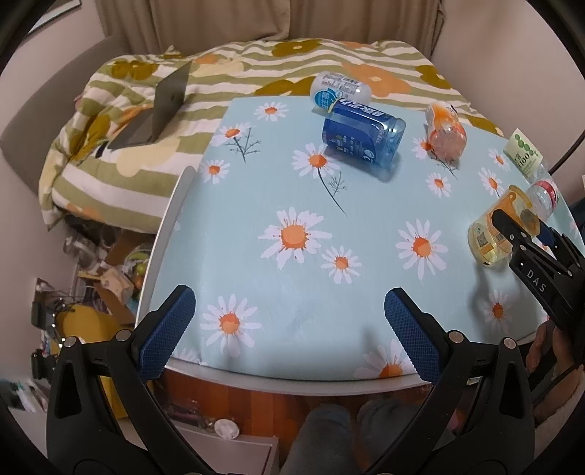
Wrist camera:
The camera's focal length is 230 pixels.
<question>What's the camera's distance to the blue bottle near x=362, y=137?
1) 220.7 centimetres 2) 47.6 centimetres 3) 102.5 centimetres 4) 22.1 centimetres</question>
<answer>4)</answer>
<question>What distance is the table near x=329, y=256 from the camera at?
1) 2.0 centimetres 2) 20.6 centimetres 3) 9.4 centimetres 4) 4.3 centimetres</question>
<answer>2)</answer>
<question>I want to know how far the spot at x=241, y=263 is from the camera.
1) 12.5 centimetres 2) 20.4 centimetres</question>
<answer>2)</answer>
<question>In this picture, how far from the camera is the spot at x=123, y=84?
1) 310.4 centimetres 2) 66.8 centimetres 3) 111.4 centimetres 4) 186.0 centimetres</question>
<answer>2)</answer>
